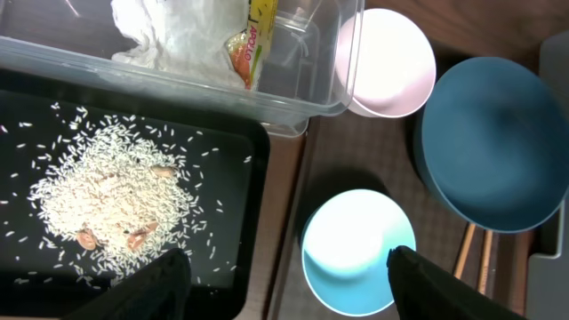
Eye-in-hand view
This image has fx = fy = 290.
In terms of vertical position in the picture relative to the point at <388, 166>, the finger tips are further down.
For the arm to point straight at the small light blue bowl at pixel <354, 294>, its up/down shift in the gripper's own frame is 18 cm down.
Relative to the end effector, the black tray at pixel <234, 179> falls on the left.
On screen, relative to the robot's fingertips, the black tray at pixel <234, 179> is higher.
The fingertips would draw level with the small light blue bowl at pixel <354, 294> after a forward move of 14 cm.
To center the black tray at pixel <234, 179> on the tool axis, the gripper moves 5 cm left and 8 cm down.
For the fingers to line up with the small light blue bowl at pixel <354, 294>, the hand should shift 7 cm right.
